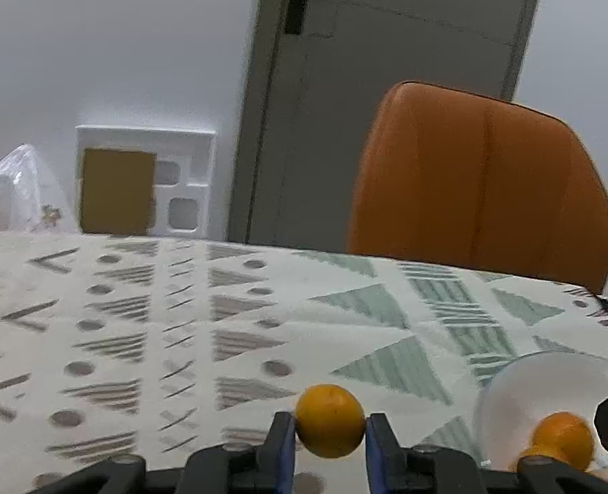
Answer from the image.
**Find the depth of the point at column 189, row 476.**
Looks like 0.08 m.

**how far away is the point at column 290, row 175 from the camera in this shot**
The point at column 290, row 175 sits about 1.70 m away.

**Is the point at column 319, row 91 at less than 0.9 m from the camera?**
no

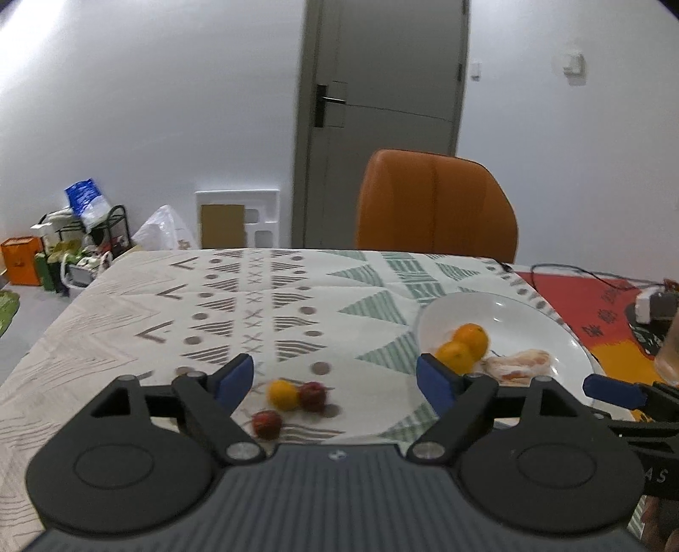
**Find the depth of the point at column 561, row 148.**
Looks like 0.85 m.

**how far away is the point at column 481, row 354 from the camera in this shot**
The point at column 481, row 354 sits about 0.29 m away.

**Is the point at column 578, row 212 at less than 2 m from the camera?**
yes

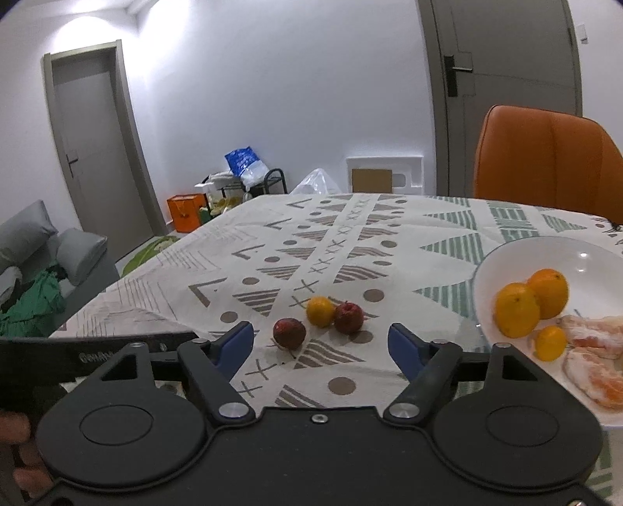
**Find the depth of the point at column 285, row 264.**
Looks like 0.33 m.

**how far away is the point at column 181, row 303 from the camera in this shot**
The point at column 181, row 303 sits about 0.29 m away.

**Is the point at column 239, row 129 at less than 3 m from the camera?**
yes

